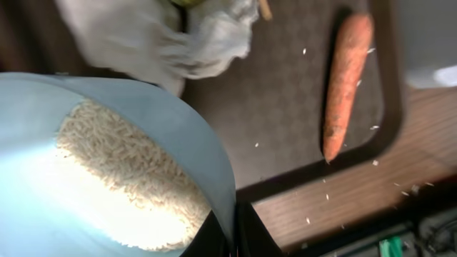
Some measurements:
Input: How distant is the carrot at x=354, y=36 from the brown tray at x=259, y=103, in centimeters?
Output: I'd say 9.3 centimeters.
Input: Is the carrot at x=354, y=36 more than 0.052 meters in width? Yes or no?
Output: No.
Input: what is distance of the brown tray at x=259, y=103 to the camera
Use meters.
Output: About 0.210 meters.
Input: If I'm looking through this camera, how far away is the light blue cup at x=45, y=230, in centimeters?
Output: That's 12.2 centimeters.
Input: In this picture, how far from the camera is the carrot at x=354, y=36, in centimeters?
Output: That's 18.6 centimeters.
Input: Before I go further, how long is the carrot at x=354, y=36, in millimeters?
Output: Approximately 118 millimeters.
